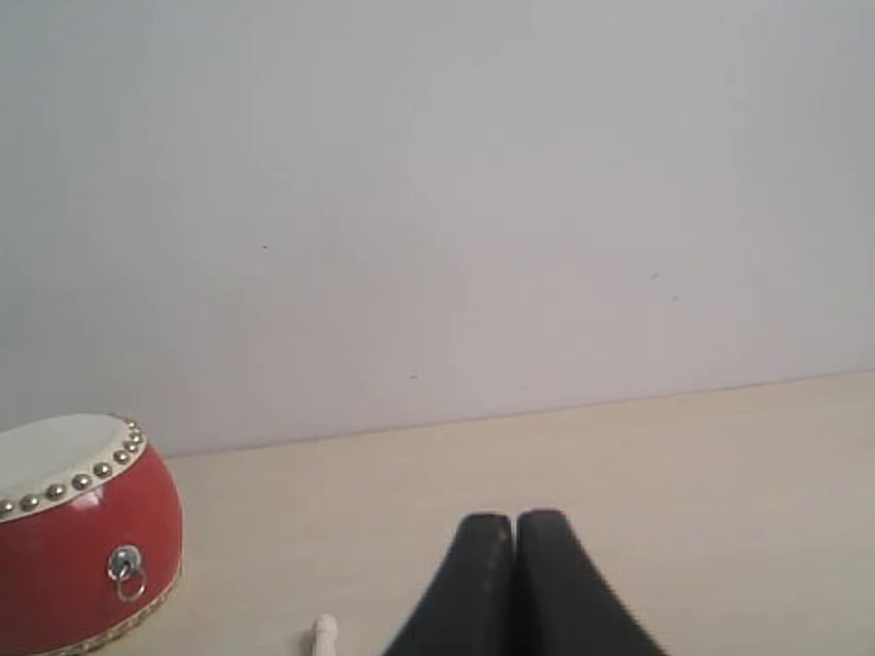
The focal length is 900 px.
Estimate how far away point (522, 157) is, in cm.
63.7
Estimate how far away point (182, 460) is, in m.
0.725
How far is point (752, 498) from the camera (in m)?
0.549
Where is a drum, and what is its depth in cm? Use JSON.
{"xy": [50, 528], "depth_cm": 47.5}
